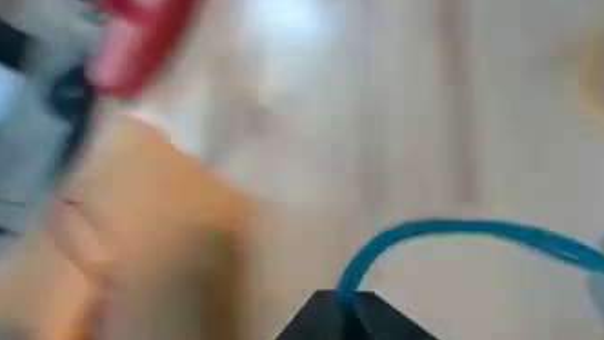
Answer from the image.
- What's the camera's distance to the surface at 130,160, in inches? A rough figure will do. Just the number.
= 11
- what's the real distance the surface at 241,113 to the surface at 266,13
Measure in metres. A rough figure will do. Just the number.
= 0.07
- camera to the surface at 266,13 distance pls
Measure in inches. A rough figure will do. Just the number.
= 14
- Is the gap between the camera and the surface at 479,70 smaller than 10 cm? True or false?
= false
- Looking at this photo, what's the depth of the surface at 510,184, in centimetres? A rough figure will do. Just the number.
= 18
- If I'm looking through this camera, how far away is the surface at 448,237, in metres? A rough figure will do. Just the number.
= 0.19
